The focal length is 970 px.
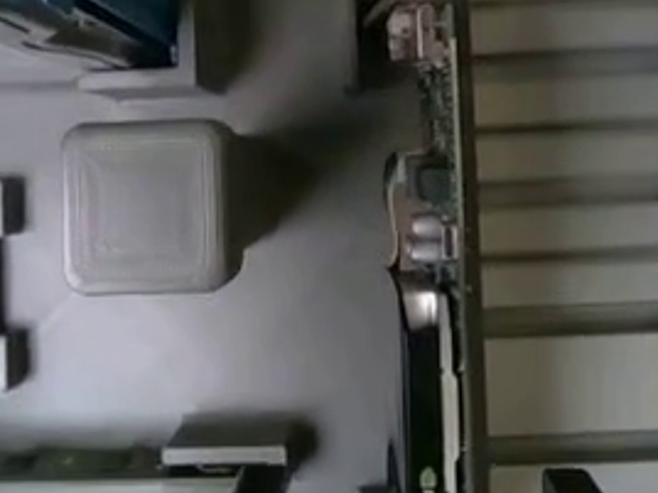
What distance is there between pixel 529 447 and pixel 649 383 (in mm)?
42

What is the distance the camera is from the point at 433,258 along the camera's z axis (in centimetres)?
22.6

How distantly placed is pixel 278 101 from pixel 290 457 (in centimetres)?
11.0

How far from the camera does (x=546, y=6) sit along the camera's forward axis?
11.66 inches

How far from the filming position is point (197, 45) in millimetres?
266

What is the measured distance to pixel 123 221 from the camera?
6.39 inches

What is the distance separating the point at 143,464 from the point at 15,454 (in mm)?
43

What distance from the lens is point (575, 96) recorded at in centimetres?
29.8

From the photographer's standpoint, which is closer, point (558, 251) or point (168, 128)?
point (168, 128)

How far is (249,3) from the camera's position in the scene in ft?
0.980

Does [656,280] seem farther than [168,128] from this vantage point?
Yes

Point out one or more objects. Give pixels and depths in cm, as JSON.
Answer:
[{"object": "upright gpu", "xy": [435, 356], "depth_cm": 22.5}]

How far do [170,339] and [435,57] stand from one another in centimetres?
13.7

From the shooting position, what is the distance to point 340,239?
0.994ft

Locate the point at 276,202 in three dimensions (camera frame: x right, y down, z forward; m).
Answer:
(-0.016, -0.014, 0.302)

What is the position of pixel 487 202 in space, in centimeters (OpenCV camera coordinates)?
(5.0, -1.4, 30.4)

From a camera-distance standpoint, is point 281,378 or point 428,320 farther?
point 281,378

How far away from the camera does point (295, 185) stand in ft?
0.991
